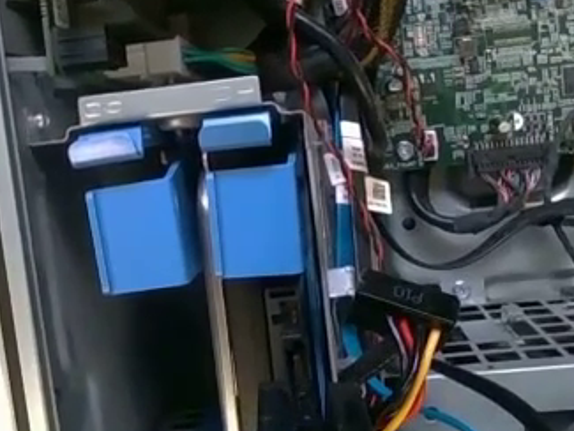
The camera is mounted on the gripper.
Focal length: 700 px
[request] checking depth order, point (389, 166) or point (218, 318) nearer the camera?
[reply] point (218, 318)
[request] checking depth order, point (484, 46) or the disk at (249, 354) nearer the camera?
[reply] disk at (249, 354)
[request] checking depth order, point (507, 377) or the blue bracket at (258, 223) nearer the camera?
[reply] blue bracket at (258, 223)
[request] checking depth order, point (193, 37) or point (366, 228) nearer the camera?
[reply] point (366, 228)
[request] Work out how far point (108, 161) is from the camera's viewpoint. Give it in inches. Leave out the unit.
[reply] 6.5
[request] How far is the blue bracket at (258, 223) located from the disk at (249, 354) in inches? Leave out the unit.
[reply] 1.3
